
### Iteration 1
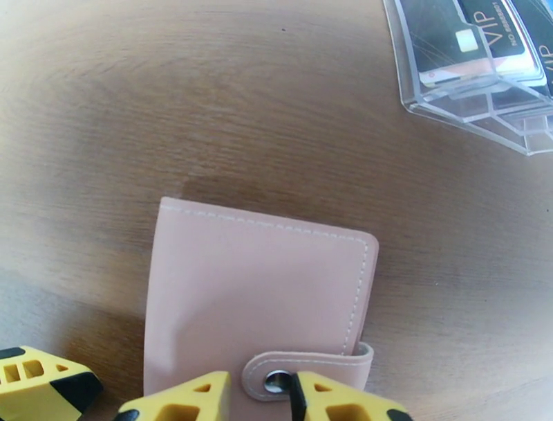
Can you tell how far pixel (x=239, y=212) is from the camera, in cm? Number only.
9.3
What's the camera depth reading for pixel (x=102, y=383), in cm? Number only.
10.5
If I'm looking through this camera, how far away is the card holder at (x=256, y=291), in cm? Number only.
9.2

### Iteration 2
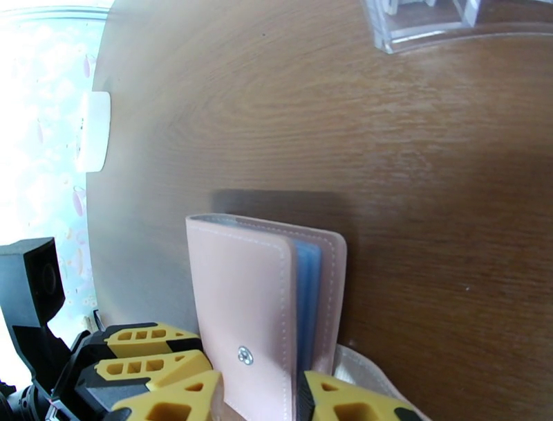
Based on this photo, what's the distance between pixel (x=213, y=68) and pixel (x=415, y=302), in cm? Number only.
14.6

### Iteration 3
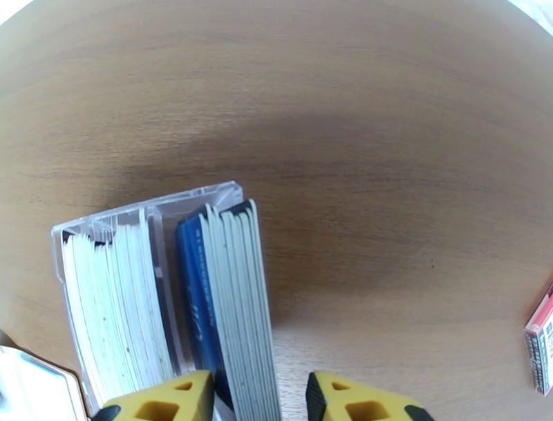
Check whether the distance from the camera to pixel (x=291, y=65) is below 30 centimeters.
yep

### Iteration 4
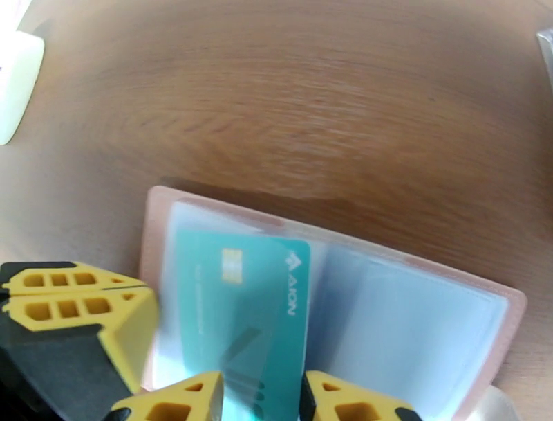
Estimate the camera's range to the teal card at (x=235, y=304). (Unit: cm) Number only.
9.8
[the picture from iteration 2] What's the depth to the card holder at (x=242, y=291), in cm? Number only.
10.7
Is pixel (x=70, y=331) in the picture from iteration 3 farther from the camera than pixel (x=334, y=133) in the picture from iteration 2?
yep

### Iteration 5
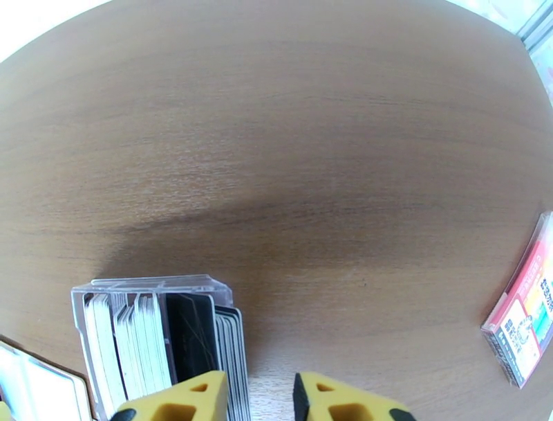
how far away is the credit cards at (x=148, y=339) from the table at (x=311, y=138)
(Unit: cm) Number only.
15.4
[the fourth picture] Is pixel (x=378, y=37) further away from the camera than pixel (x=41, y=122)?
nope
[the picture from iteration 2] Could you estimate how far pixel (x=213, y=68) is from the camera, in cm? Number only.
13.9
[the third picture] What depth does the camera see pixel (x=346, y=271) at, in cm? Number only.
14.9
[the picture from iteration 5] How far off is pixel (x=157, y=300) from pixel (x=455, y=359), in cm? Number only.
21.1
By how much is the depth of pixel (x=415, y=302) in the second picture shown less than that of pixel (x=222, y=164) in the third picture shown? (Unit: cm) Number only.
7.4
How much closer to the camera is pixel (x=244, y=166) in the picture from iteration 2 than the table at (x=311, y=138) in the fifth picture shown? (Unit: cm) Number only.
6.0
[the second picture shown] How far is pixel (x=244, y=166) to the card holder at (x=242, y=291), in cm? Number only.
5.5
